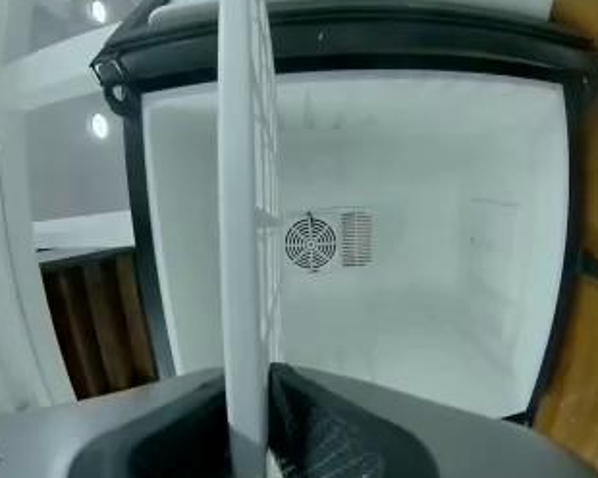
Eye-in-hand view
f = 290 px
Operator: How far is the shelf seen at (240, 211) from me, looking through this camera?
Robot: Roughly 7.8 centimetres.
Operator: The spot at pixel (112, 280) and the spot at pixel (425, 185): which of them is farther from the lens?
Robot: The spot at pixel (112, 280).
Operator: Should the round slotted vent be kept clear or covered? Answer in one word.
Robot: Clear
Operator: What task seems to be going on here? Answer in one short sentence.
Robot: A white wire rack is being put into or taken out of an open white compartment.
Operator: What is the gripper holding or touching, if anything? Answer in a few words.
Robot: A white wire grid rack
